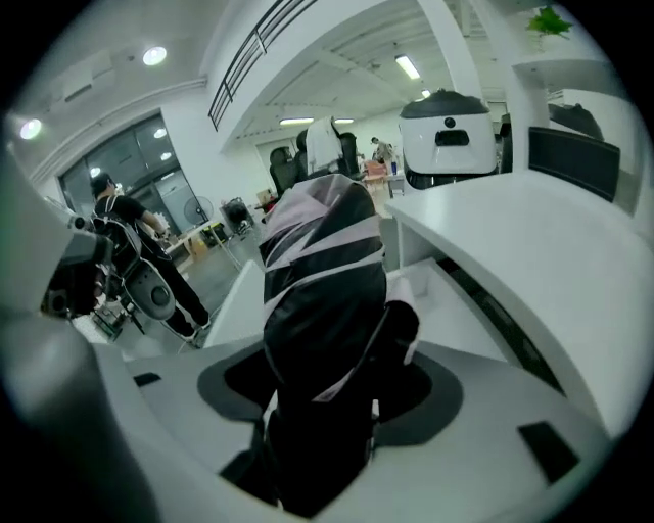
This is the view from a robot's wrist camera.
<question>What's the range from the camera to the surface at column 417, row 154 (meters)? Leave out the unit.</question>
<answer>0.650</answer>
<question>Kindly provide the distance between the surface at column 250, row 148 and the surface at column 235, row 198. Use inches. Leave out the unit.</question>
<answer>65.8</answer>
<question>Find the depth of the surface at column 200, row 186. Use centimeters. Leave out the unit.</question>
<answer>323.5</answer>
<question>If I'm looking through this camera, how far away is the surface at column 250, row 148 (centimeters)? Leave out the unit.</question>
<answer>377.3</answer>
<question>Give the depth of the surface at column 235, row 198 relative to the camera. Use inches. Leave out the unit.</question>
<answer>147.6</answer>
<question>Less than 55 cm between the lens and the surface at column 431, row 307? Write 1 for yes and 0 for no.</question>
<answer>1</answer>
